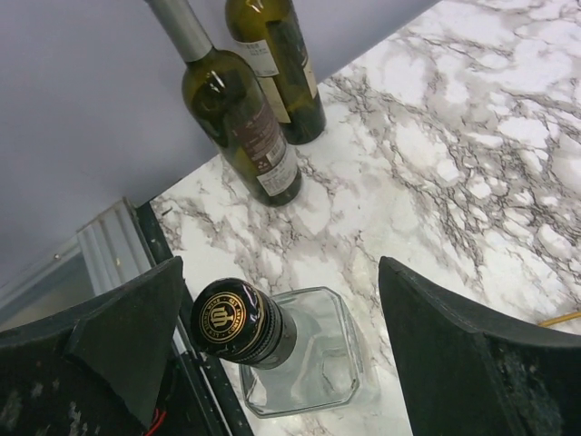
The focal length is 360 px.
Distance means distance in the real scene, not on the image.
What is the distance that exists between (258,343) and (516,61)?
0.537 m

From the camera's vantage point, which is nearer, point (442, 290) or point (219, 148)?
point (442, 290)

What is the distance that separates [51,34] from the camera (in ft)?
1.219

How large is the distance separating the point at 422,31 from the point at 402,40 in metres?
0.033

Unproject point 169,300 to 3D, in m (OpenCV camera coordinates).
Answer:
(-0.046, 0.030, 0.132)

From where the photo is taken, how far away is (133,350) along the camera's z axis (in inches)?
4.06

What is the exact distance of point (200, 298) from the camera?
133 millimetres

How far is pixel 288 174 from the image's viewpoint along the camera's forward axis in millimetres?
432

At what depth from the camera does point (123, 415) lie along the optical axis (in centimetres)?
9.7

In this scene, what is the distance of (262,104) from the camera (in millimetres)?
348

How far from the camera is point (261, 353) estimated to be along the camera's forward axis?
13.3 centimetres

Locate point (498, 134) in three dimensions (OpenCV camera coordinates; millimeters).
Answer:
(253, -106, 434)

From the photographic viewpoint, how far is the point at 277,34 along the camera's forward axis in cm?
36.7

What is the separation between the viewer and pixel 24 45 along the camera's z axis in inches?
14.47

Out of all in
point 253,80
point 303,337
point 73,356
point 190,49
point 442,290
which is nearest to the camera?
point 73,356

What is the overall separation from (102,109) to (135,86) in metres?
0.052

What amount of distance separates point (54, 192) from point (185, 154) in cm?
19.1

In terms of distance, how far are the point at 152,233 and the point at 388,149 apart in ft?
1.204

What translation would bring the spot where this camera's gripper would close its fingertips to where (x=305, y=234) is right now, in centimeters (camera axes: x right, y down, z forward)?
(2.1, -0.2, 29.9)

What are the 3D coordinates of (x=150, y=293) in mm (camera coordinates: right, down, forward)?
(-47, 24, 115)

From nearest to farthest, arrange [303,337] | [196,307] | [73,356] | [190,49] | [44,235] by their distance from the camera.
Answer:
1. [73,356]
2. [196,307]
3. [303,337]
4. [190,49]
5. [44,235]

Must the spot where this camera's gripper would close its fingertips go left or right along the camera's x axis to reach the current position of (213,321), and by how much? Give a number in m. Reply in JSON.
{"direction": "left", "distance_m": 0.022}

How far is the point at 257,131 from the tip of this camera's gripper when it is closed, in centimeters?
23.5

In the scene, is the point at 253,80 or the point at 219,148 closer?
the point at 253,80

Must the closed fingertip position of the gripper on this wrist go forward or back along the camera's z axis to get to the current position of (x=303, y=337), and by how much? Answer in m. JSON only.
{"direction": "forward", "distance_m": 0.053}

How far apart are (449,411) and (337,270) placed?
33.4 cm

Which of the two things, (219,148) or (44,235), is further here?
(44,235)
